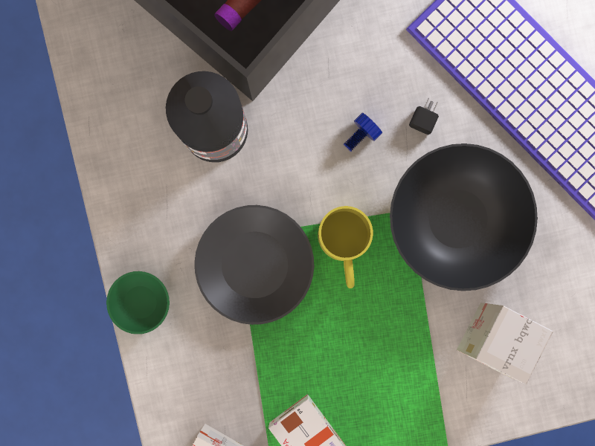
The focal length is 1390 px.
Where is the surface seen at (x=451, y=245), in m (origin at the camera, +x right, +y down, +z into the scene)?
(0.205, 0.030, 1.848)

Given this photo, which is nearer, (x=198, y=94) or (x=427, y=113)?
(x=198, y=94)

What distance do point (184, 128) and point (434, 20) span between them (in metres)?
0.43

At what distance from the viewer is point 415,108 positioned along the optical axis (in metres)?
1.86

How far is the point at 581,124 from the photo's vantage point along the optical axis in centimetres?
184.6

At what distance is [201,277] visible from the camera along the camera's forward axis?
1830 mm

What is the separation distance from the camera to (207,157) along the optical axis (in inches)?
70.11

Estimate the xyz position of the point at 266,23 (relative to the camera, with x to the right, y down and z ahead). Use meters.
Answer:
(-0.041, -0.267, 1.863)

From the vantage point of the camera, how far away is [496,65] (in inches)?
72.69

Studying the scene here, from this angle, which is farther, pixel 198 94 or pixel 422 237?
pixel 422 237

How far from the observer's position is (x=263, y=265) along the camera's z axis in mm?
1847

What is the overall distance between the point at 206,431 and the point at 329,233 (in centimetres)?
30.7

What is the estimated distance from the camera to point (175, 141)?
1.86 m

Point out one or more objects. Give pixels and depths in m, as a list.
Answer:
- plate (253,264): 1.847 m
- box (505,341): 1.642 m

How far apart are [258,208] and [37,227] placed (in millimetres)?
1003

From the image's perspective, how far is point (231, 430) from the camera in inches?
72.61

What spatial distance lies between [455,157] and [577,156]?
0.17m
